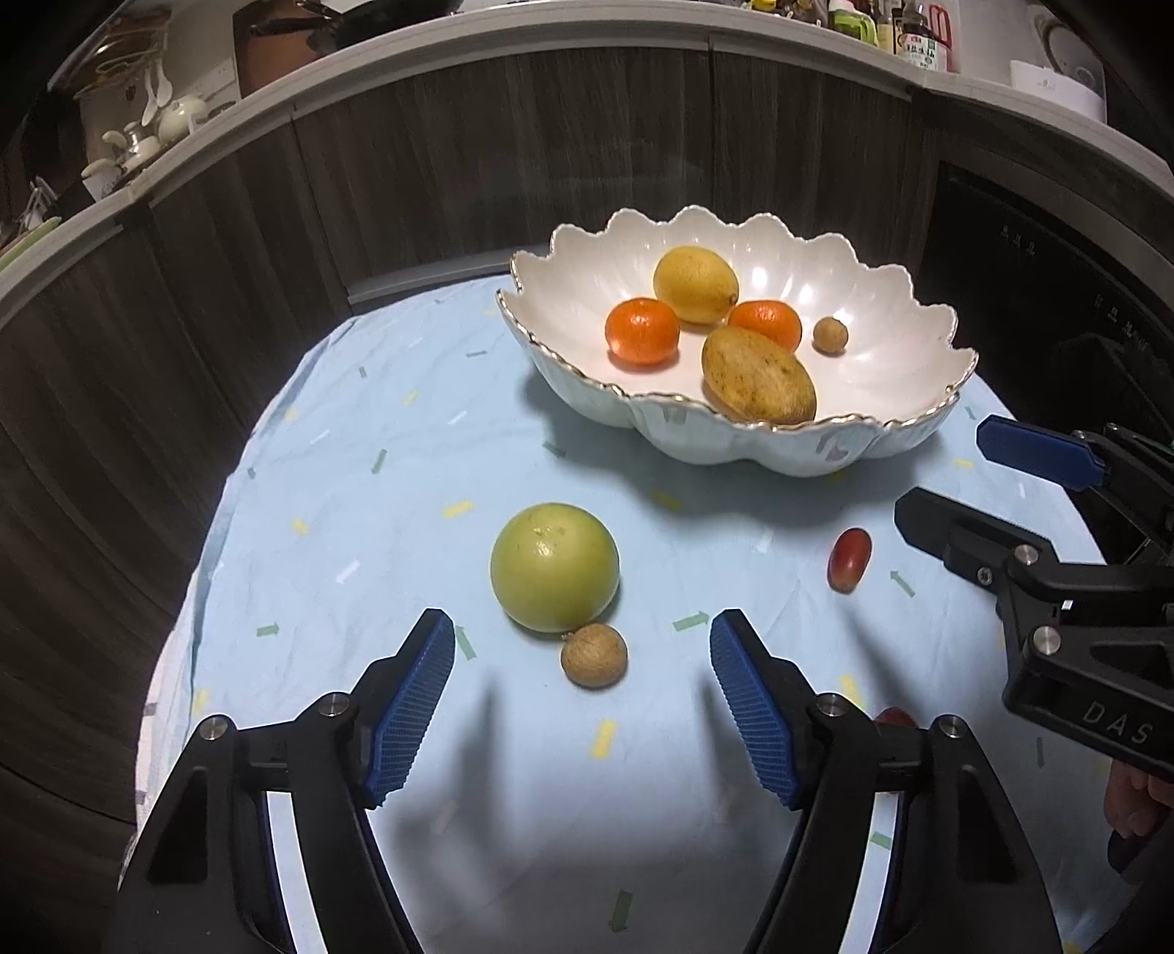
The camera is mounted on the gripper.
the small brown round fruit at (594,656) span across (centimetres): 2.3
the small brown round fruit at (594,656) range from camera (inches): 5.7
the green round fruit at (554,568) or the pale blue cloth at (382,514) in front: green round fruit
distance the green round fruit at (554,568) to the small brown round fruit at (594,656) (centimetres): 3.3
